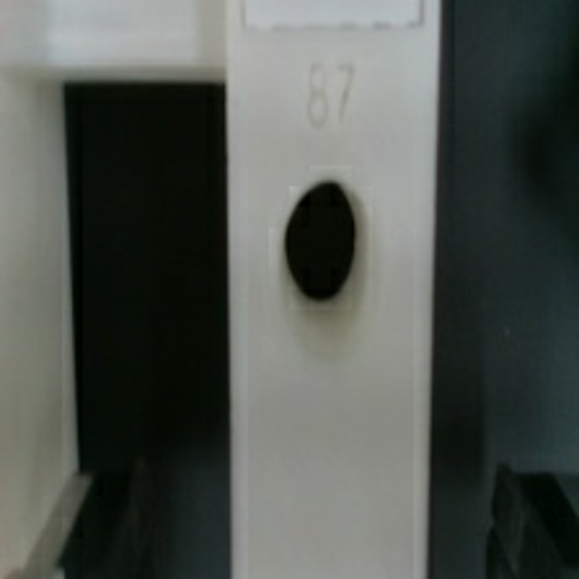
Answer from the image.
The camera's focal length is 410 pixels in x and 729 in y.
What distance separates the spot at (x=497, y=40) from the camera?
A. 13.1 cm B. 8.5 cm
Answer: B.
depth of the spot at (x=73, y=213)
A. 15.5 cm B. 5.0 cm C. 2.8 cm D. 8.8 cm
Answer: D.
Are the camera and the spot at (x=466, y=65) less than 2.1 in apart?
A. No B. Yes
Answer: A.
